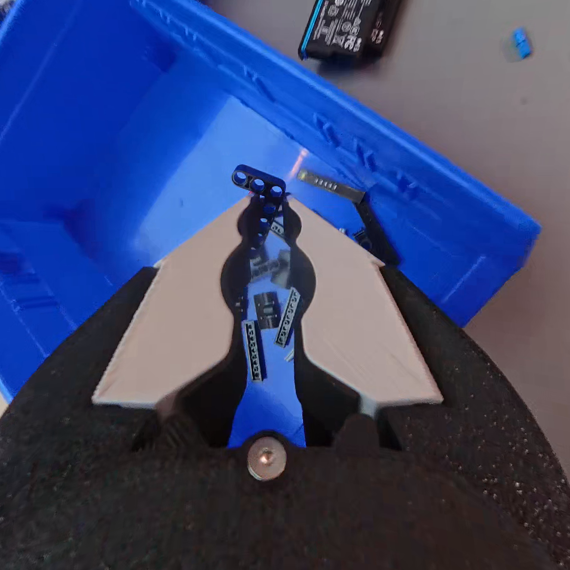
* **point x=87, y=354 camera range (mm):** 73
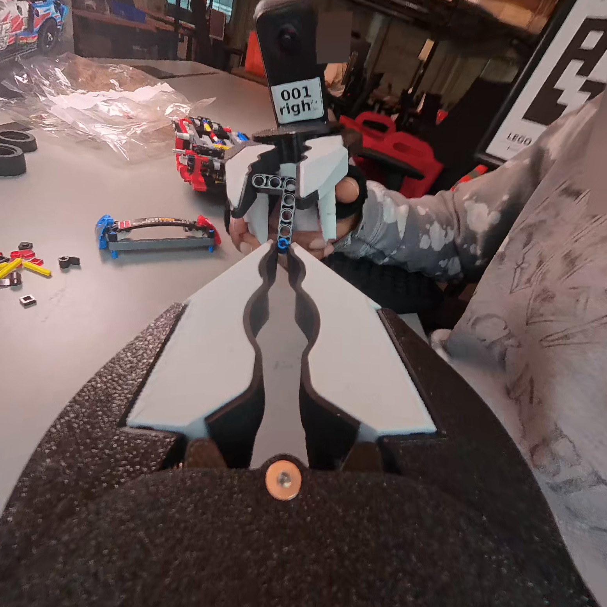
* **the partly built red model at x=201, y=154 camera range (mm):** 380
